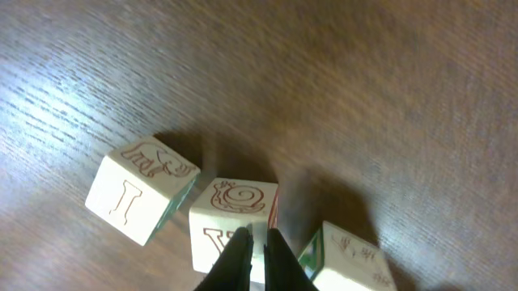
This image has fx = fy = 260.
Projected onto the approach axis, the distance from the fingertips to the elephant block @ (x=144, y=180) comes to 0.012 meters.
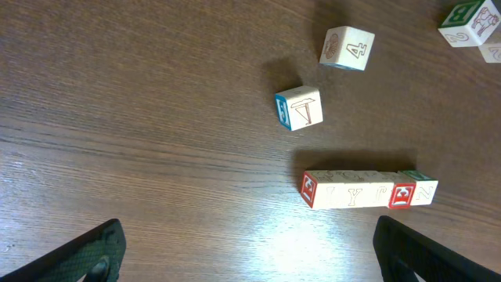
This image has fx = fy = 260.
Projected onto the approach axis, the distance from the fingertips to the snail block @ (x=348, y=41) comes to 0.152 meters.
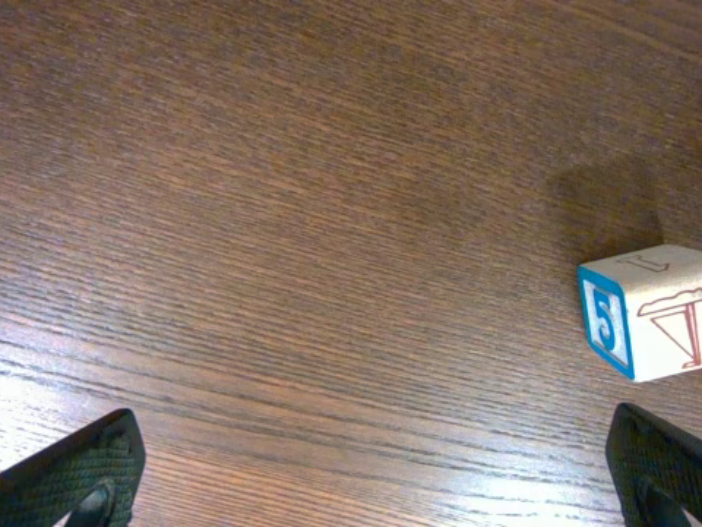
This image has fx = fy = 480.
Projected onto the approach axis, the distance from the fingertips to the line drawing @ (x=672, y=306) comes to 0.040 meters.
